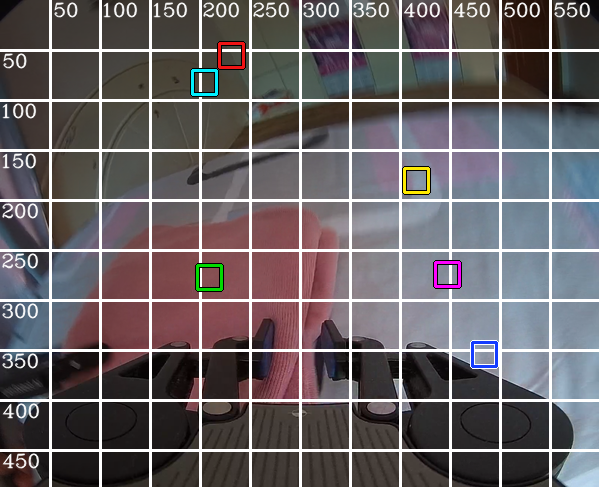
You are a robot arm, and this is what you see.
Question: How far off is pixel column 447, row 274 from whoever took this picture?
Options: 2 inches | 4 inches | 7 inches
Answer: 7 inches

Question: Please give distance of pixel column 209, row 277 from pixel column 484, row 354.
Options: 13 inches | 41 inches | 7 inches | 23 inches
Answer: 7 inches

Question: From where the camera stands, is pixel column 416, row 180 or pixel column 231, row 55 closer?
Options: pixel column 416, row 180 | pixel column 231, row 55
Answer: pixel column 416, row 180

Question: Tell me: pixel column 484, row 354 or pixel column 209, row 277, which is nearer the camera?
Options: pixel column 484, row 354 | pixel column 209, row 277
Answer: pixel column 484, row 354

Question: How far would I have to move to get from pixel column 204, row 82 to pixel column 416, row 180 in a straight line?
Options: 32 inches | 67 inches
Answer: 67 inches

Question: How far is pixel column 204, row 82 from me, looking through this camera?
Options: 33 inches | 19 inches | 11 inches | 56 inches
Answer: 56 inches

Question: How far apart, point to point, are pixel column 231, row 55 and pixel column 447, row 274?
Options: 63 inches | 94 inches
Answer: 94 inches

